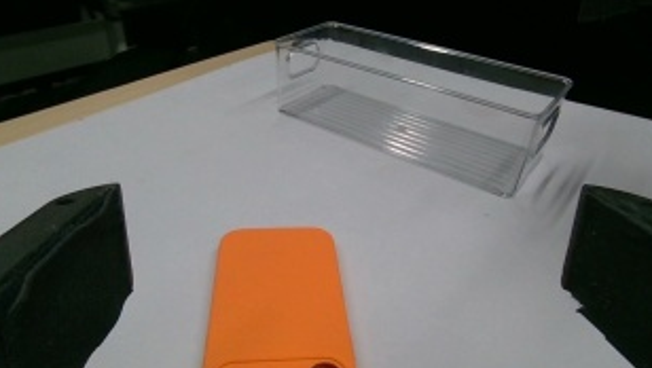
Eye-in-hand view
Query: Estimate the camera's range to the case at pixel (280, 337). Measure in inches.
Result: 9.3 in
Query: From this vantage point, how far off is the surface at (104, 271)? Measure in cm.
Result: 7.8 cm
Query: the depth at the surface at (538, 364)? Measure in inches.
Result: 9.6 in
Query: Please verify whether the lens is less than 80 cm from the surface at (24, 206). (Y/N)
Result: Y
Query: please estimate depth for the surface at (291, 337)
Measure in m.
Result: 0.236 m
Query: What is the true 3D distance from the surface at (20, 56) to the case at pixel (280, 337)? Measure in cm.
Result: 170.2 cm
